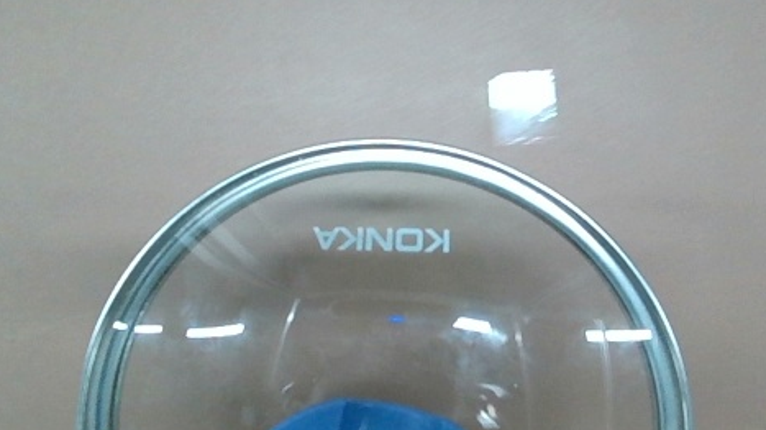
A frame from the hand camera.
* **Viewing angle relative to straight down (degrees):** 5 deg
